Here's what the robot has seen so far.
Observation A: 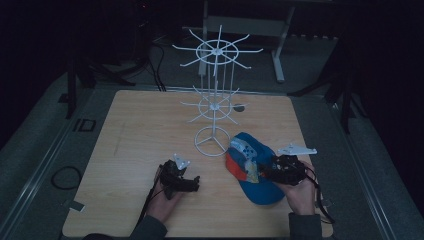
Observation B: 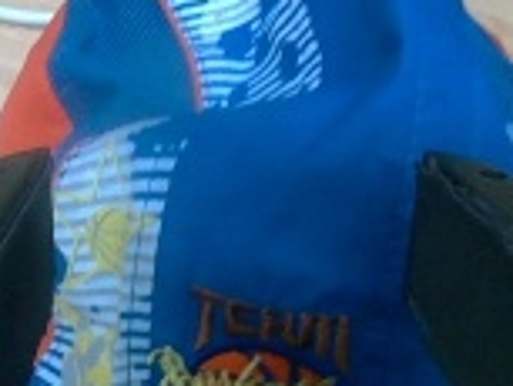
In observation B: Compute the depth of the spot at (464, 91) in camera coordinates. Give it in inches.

5

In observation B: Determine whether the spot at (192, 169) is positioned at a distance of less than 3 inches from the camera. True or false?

False.

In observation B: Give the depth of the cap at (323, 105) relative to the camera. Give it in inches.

5

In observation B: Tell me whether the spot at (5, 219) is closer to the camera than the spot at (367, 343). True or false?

True.

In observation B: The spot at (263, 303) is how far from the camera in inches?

5

